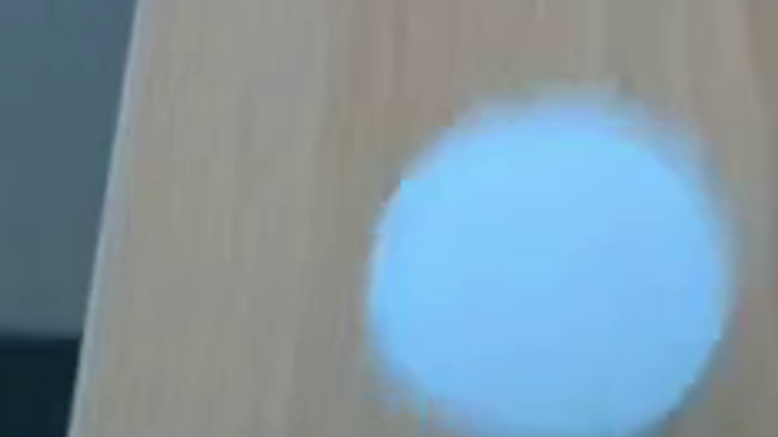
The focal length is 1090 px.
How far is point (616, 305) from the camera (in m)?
0.073
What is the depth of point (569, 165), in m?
0.075
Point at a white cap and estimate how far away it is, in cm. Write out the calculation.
Location: (549, 325)
Edges: (368, 280), (732, 280)
Span in pixels = 732 - 368 = 364 px
Real span ~ 2.5 cm
Depth = focal length * real span / span in pixels = 1090 * 2.5 / 364 = 7.5 cm
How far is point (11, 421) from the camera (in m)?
0.603
